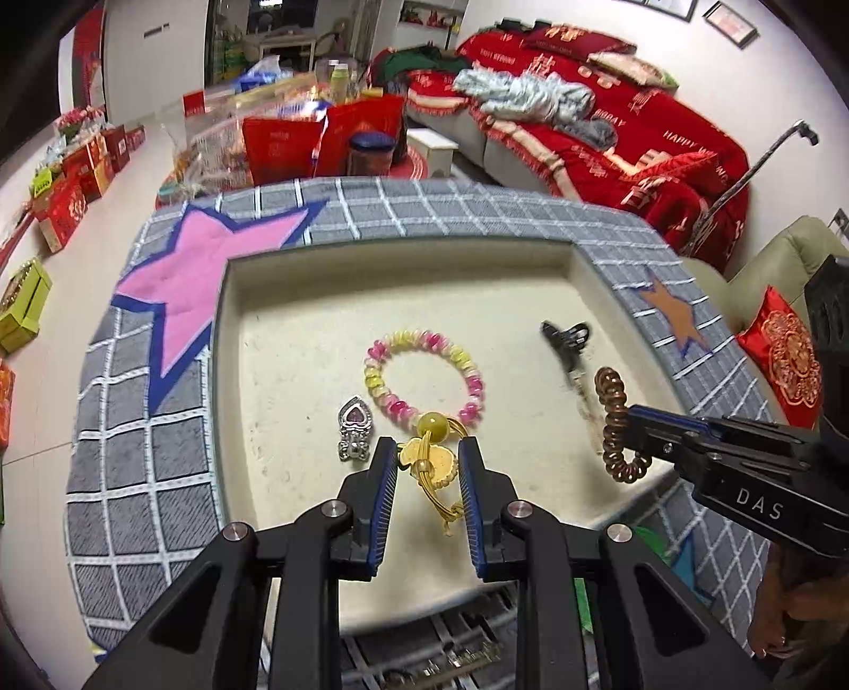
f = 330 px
Q: Someone sees this photo directly on a screen. Which half, right or left, should they look at to find the part of the shallow tray at pixel x=297, y=296?
A: Left.
Q: Camera's view: is leftward or rightward the way to push the pink star at pixel x=211, y=255 so it ends up touching the purple heart at pixel x=354, y=430?
A: Rightward.
Q: To separate the purple heart at pixel x=354, y=430 from the pink star at pixel x=211, y=255 by inserting the gripper between them, on which side of the pink star at pixel x=211, y=255 does it enter in the image, left or right?
A: Right.
